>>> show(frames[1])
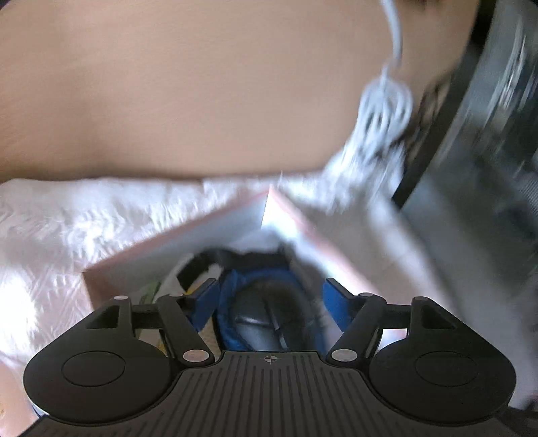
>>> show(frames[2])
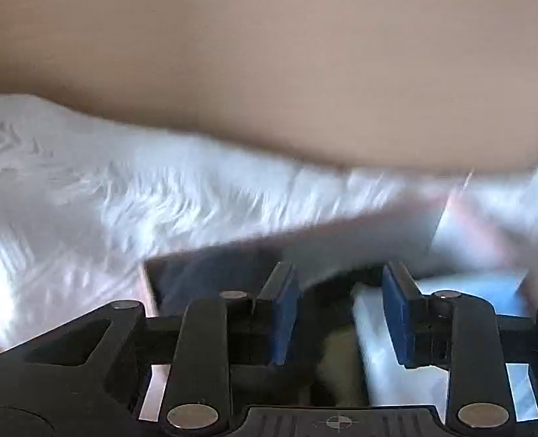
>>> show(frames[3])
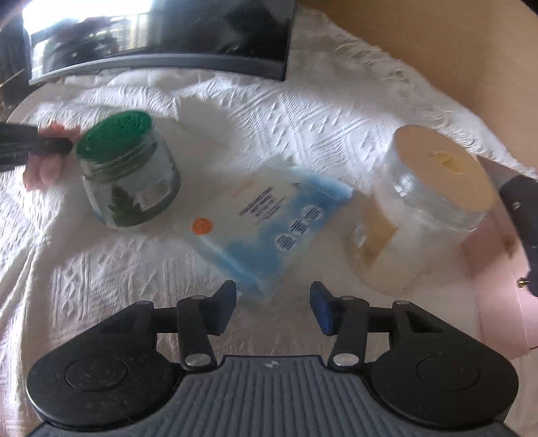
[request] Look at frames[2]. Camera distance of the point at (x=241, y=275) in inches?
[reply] 9.8 in
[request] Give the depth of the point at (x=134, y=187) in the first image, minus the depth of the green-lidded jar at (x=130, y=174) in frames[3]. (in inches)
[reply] 2.0 in
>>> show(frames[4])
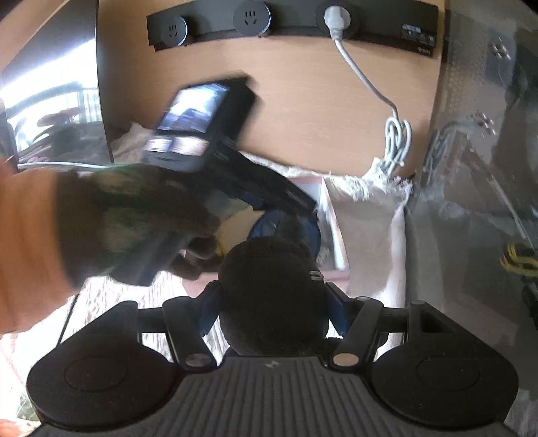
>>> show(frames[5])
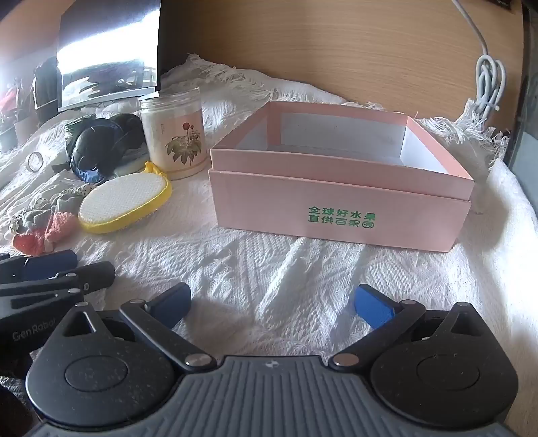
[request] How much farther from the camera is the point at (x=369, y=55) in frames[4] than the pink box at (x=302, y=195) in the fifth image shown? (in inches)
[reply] 4.5 in
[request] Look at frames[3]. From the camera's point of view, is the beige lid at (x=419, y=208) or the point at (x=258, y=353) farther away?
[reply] The point at (x=258, y=353)
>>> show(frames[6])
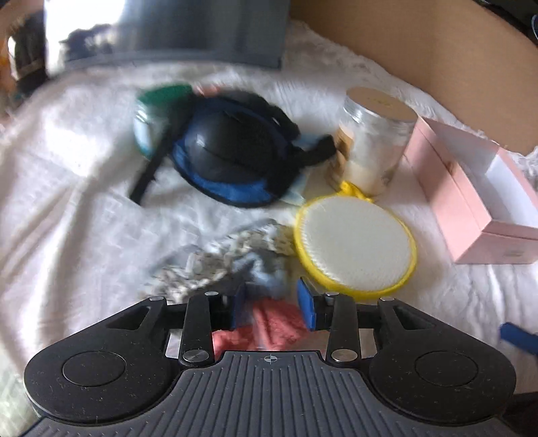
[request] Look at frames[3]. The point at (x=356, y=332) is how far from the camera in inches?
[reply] 2.7 in
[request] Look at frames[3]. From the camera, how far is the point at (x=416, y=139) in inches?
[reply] 4.5 in
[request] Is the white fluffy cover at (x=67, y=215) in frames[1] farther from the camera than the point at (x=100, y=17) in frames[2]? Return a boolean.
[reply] False
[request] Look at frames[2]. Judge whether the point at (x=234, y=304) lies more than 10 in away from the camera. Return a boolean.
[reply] False
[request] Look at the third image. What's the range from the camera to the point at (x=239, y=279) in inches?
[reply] 6.6 in
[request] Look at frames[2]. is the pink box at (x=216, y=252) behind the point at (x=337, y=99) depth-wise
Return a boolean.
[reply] False
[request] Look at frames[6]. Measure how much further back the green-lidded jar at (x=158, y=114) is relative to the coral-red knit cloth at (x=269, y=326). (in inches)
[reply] 3.0 in
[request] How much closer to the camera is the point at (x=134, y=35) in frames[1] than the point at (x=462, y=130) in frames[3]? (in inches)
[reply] 3.5 in
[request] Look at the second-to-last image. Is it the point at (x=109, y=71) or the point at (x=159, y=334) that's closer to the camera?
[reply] The point at (x=159, y=334)
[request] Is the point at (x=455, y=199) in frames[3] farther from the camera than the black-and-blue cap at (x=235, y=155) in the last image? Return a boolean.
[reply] False
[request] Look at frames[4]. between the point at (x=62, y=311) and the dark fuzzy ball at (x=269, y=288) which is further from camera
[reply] The point at (x=62, y=311)
